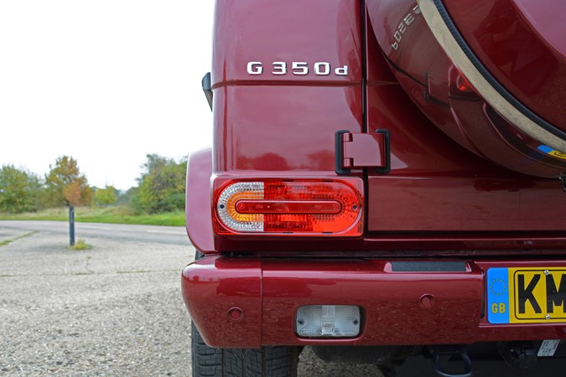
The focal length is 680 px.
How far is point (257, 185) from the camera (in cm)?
135.0
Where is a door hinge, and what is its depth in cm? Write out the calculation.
Pixel: (362, 151)
Edges: (335, 151), (389, 151)
Apparent size = 389 - 335 = 54 px
True size ~ 10.7 cm
Distance = focal length * true size / apparent size = 680 * 10.7 / 54 = 134.7 cm
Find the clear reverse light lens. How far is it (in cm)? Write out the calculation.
Pixel: (328, 321)
Edges: (295, 322), (359, 321)
Apparent size = sqrt((359 - 295)**2 + (322 - 321)**2) = 64 px
True size ~ 12.4 cm
Distance = focal length * true size / apparent size = 680 * 12.4 / 64 = 131.8 cm
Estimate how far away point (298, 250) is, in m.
1.399
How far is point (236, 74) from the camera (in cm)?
136.4
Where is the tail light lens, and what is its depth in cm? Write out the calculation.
Pixel: (290, 208)
Edges: (216, 208), (360, 209)
Apparent size = sqrt((360 - 216)**2 + (209 - 208)**2) = 144 px
True size ~ 28.5 cm
Distance = focal length * true size / apparent size = 680 * 28.5 / 144 = 134.6 cm
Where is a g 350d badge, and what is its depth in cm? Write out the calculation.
Pixel: (297, 69)
Edges: (247, 67), (347, 69)
Apparent size = sqrt((347 - 247)**2 + (69 - 67)**2) = 100 px
True size ~ 19.9 cm
Distance = focal length * true size / apparent size = 680 * 19.9 / 100 = 135.3 cm
